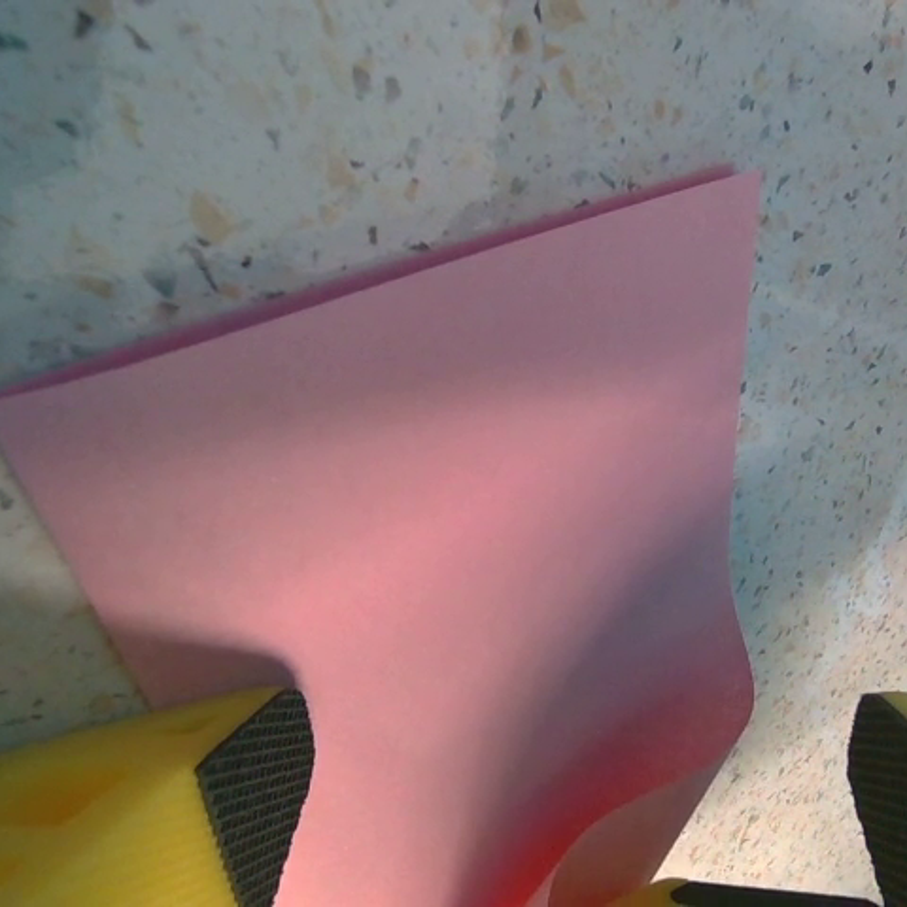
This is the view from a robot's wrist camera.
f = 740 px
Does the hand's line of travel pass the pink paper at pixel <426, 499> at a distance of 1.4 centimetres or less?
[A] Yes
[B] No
[B]

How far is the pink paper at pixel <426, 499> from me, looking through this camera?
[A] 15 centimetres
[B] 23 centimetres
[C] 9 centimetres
[C]

